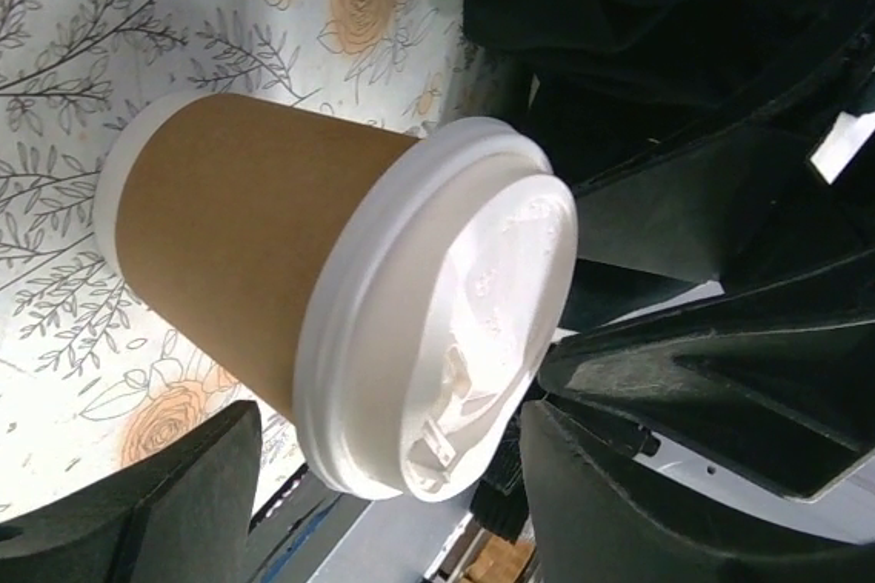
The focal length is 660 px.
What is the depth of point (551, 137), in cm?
30.7
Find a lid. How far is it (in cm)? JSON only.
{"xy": [434, 314], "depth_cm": 12.5}
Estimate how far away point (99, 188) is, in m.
0.169
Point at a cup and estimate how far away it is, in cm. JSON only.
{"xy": [352, 253], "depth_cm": 12.2}
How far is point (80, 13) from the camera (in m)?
0.145
